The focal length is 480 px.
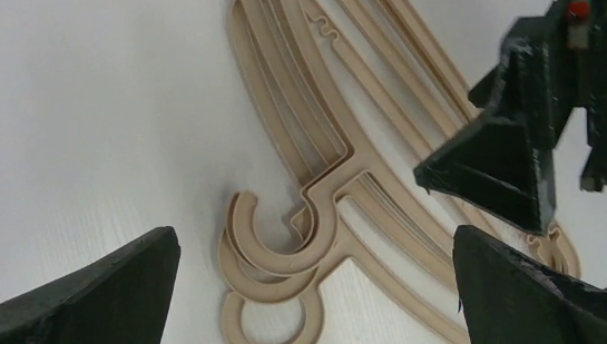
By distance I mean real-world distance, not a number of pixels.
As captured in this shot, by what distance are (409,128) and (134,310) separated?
12.79 inches

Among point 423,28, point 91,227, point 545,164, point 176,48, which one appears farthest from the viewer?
point 423,28

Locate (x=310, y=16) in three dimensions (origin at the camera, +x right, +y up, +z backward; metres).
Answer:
(0.006, 0.129, -0.397)

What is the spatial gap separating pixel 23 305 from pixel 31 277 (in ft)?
0.93

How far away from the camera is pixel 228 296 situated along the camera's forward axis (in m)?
0.36

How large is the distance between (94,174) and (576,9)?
0.31 metres

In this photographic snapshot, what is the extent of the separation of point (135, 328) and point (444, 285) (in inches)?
13.00

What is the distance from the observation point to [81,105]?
35.3 cm

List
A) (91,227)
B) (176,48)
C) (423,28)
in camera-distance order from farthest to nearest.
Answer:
(423,28), (176,48), (91,227)

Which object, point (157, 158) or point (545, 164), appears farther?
point (157, 158)

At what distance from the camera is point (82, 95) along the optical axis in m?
0.35

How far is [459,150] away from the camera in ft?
0.78

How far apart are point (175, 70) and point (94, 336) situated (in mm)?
301

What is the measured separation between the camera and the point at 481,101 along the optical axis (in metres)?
0.32

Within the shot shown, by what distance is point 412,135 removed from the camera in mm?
404

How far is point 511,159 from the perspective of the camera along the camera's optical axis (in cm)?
21.7

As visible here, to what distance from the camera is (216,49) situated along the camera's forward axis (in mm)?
379

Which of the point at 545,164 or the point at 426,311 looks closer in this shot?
the point at 545,164

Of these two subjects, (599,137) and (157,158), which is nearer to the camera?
(599,137)

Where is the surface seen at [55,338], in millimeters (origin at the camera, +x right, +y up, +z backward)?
(-41, -28, -82)

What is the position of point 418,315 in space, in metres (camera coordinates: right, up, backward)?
(0.094, -0.118, -0.392)

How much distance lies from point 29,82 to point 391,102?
27.5 centimetres

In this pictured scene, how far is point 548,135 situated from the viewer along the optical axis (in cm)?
18.9
